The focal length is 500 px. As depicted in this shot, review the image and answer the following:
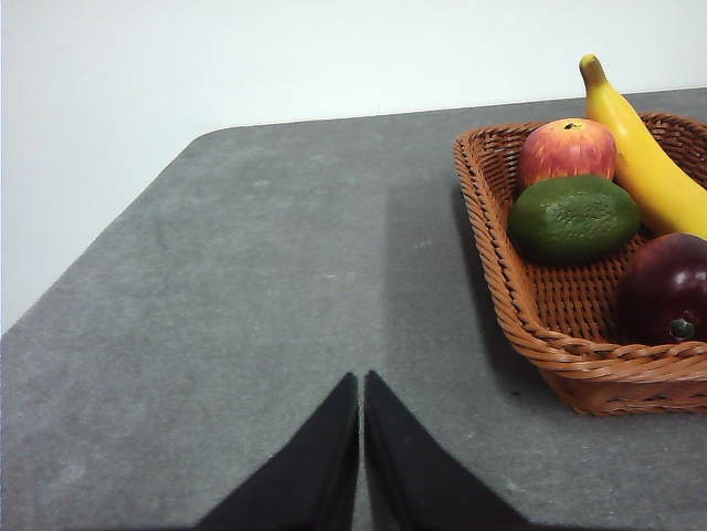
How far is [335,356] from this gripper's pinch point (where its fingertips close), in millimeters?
181

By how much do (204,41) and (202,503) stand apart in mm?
607

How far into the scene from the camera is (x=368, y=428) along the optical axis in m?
0.109

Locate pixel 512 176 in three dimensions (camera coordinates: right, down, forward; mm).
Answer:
(128, -77, 429)

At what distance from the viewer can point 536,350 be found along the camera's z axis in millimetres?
212

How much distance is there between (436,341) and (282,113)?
1.663ft

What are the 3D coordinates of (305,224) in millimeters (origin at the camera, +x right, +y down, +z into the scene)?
(-51, -38, 448)

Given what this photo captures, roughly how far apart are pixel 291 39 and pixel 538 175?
1.418ft

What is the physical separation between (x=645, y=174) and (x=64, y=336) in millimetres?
415

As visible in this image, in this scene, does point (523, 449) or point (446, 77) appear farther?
point (446, 77)

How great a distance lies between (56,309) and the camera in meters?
0.371

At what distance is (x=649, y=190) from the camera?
1.136 ft

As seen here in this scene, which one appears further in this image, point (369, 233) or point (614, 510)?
point (369, 233)

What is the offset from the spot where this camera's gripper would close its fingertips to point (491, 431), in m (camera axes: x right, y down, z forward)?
(0.062, 0.051, 0.123)

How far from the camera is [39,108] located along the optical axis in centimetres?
71.2

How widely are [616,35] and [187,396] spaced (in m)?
0.673

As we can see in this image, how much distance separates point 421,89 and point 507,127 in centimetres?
29.3

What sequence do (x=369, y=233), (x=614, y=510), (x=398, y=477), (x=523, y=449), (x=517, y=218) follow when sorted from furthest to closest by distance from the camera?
1. (x=369, y=233)
2. (x=517, y=218)
3. (x=523, y=449)
4. (x=614, y=510)
5. (x=398, y=477)

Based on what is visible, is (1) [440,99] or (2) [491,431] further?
(1) [440,99]

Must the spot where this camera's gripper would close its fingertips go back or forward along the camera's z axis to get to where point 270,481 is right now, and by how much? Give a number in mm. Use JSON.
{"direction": "back", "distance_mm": 46}

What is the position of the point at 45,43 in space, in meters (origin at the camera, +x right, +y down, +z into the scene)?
(-0.420, -0.296, 0.667)

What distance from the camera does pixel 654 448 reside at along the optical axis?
0.757ft

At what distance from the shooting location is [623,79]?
680mm

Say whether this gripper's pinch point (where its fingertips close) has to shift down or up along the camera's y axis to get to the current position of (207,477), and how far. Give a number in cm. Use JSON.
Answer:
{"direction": "down", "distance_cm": 7.1}

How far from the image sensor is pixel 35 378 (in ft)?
1.013

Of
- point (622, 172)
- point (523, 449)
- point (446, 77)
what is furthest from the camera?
point (446, 77)

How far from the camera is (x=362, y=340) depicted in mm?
312
